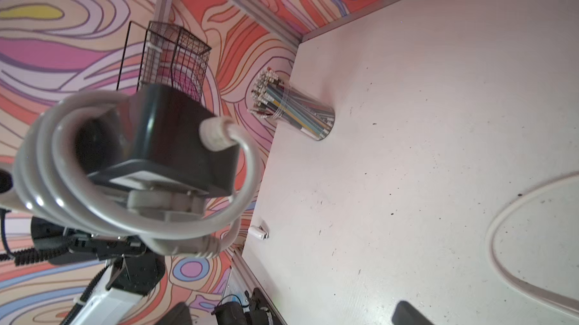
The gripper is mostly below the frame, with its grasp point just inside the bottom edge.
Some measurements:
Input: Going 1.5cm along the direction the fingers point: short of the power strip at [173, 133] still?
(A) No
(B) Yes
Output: (B) Yes
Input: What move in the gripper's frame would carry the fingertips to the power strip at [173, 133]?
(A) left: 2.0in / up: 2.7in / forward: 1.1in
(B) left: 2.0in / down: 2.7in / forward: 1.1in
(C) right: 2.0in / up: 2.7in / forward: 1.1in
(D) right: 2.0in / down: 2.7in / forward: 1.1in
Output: (A) left: 2.0in / up: 2.7in / forward: 1.1in
